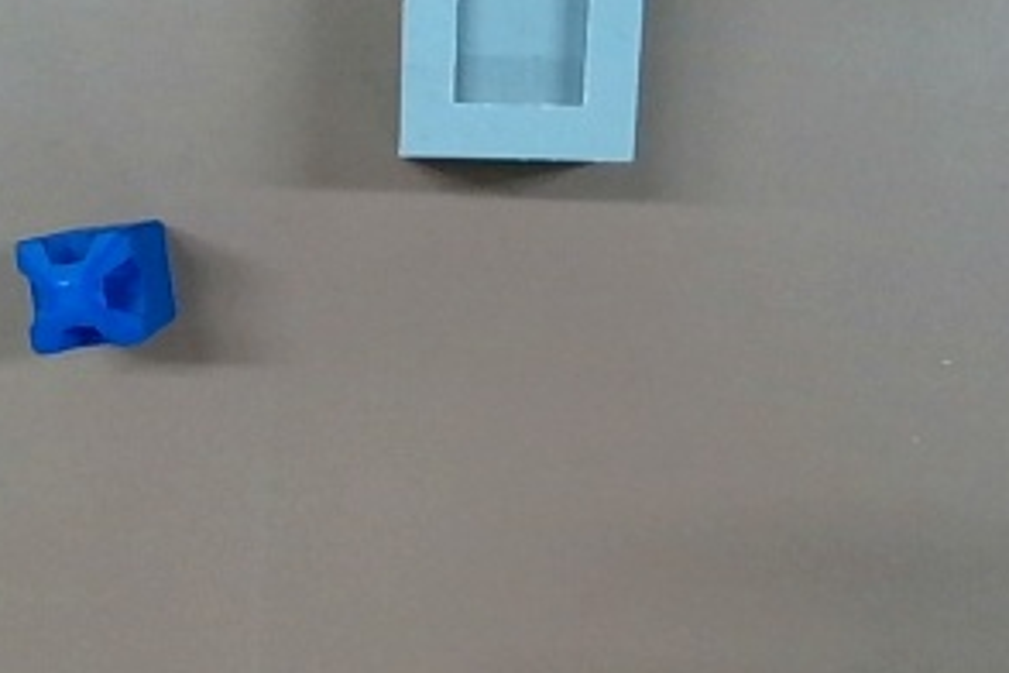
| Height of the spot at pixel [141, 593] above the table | 0.0 centimeters |
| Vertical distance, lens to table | 60.2 centimeters |
